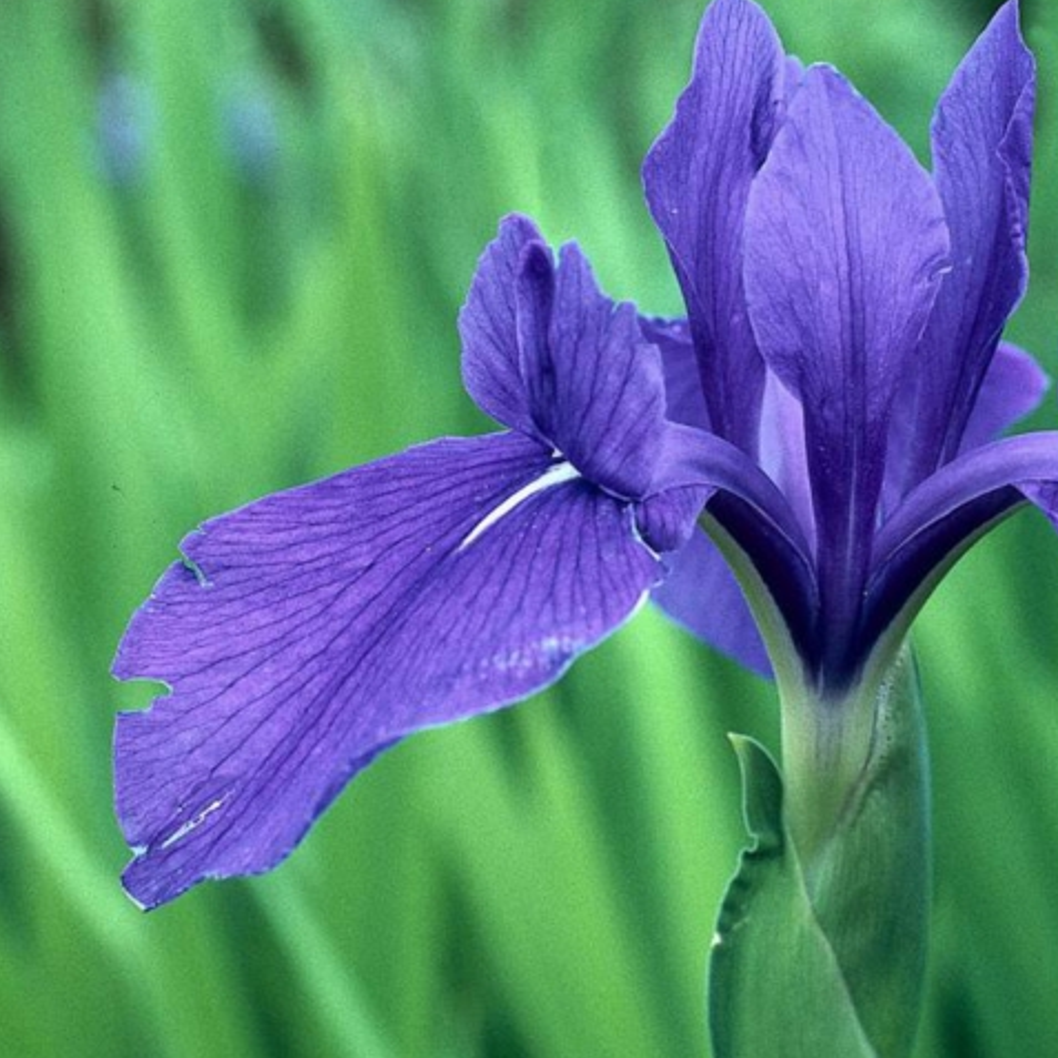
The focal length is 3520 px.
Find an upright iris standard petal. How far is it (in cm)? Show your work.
Pixel: (843, 302)
Edges: (835, 72), (843, 626)
Span in the image = sqrt((843 - 835)^2 + (626 - 72)^2) = 554 px
Physical span: about 5.1 cm
Depth = focal length * physical span / span in the image = 3520 * 5.1 / 554 = 32.4 cm
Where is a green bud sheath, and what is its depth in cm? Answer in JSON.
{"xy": [826, 961], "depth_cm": 32.0}
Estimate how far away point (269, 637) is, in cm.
30.4
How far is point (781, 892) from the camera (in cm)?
31.8
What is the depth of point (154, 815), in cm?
29.5
